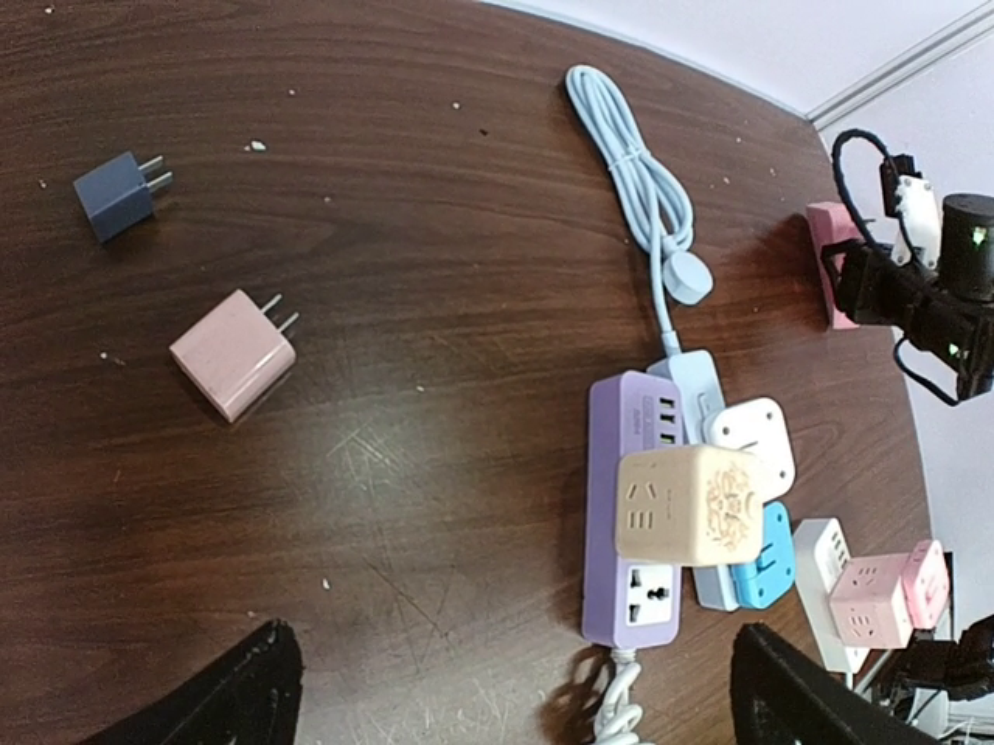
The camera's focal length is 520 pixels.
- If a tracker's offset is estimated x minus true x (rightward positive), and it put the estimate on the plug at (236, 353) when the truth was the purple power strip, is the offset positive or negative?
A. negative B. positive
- A
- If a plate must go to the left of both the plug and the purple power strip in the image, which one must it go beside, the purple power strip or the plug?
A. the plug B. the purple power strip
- A
